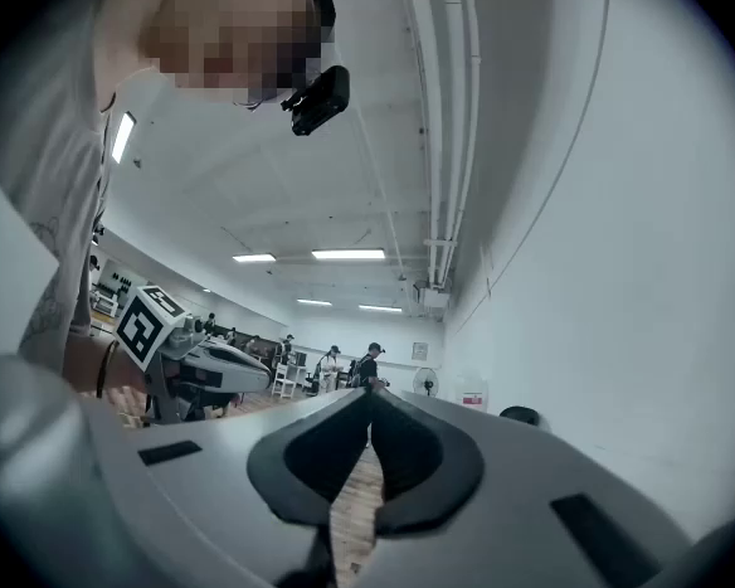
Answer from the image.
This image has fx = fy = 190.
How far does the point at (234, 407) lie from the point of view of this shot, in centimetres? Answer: The camera is 273.0 centimetres from the point at (234, 407).
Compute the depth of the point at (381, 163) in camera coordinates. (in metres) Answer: Depth: 2.243 metres.
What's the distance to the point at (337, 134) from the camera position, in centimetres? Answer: 198.7 centimetres, roughly.
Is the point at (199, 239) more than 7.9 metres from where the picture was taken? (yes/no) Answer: no
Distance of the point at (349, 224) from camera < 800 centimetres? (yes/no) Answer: yes
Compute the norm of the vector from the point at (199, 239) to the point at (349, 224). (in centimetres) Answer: Somewhere around 403.7 centimetres.
